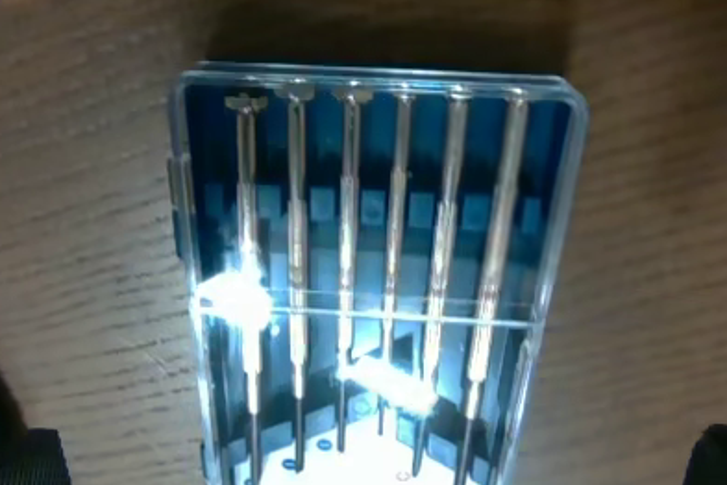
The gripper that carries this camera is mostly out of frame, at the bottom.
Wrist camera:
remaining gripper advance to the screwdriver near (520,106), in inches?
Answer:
Approximately 1.5 in.
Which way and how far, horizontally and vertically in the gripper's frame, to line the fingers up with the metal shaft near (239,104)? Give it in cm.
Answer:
Left: 2.0 cm and up: 5.1 cm.
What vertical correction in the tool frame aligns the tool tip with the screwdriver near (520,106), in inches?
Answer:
Up: 2.0 in.
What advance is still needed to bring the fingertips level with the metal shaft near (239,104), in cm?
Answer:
Approximately 3.9 cm.
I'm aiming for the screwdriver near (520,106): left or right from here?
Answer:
Right.
